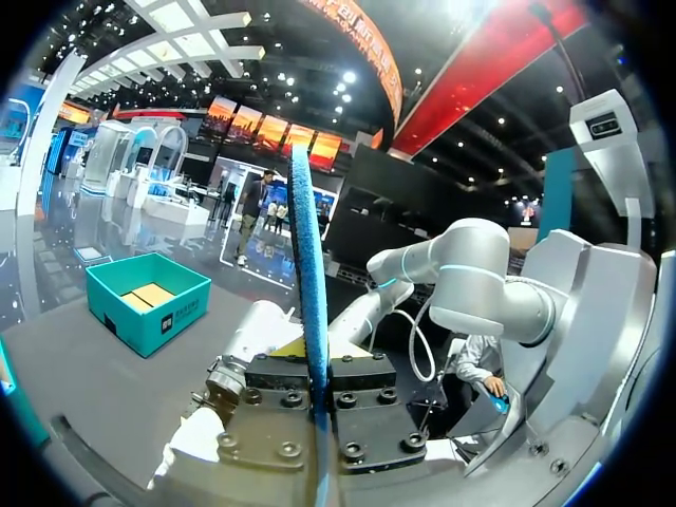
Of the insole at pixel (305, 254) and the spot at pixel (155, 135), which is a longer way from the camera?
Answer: spot at pixel (155, 135)
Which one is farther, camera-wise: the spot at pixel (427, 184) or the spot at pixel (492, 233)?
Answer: spot at pixel (427, 184)
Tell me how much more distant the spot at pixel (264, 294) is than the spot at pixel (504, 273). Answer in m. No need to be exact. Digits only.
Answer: 3.1
